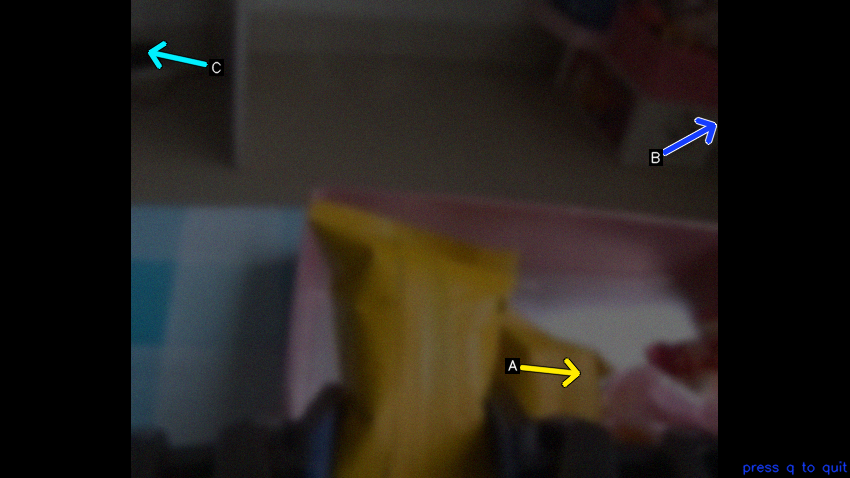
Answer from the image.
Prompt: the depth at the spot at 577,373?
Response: ~21.1 cm

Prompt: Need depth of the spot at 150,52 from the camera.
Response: ~97.9 cm

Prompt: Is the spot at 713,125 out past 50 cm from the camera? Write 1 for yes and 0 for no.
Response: 1

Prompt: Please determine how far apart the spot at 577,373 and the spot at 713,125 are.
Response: ~103.9 cm

